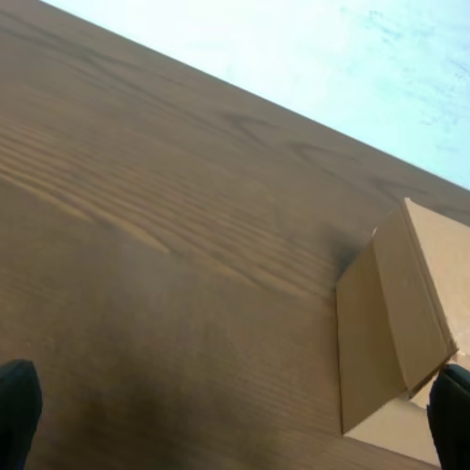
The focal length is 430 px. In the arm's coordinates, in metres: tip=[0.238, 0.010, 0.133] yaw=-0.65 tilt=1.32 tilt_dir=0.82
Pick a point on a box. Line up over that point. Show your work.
Box: pixel (454, 299)
Spot straight below the gripper: below the picture
Error right in the picture ≈ 0.141 m
Error up in the picture ≈ 0.096 m
Picture right, in the arm's axes = (cos(yaw), sin(yaw)) = (cos(-0.65), sin(-0.65)) = (0.796, -0.605)
Picture up, in the arm's axes = (-sin(yaw), cos(yaw)) = (0.605, 0.796)
Move = error right · picture right + error up · picture up = 0.141 · (0.796, -0.605) + 0.096 · (0.605, 0.796) = (0.170, -0.009) m
Target = tip + move = (0.238, 0.010) + (0.170, -0.009) = (0.408, 0.001) m
Distance to move = √(0.170² + (-0.009)²) = 0.170 m
Lined up before moving (within 0.02 m)? 0.170 ≥ 0.02, so no
